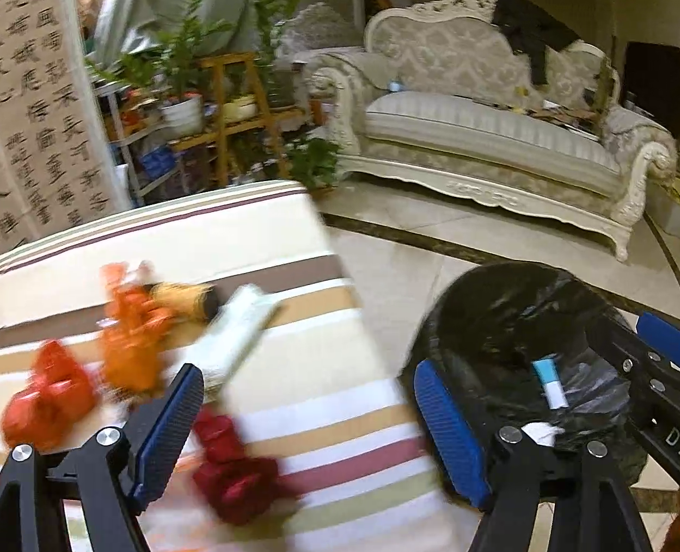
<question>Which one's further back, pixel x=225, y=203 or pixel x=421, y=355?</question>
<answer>pixel x=225, y=203</answer>
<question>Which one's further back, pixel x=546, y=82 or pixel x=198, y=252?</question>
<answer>pixel x=546, y=82</answer>
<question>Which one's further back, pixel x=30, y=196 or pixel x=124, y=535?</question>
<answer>pixel x=30, y=196</answer>
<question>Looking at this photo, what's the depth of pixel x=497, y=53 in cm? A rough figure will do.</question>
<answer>143</answer>
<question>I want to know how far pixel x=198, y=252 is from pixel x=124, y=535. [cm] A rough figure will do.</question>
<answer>27</answer>
